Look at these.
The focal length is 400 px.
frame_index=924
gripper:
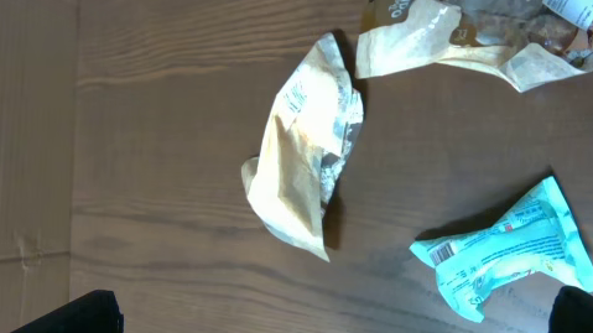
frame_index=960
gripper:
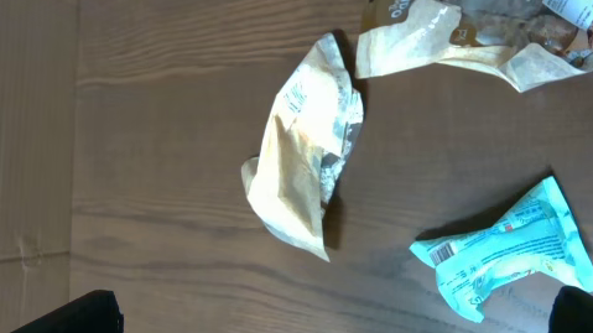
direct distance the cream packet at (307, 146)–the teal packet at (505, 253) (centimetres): 19.9
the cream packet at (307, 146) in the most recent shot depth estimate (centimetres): 40.1
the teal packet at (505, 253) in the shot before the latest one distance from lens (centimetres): 29.6
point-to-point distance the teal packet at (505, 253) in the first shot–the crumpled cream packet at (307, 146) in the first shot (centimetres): 19.9
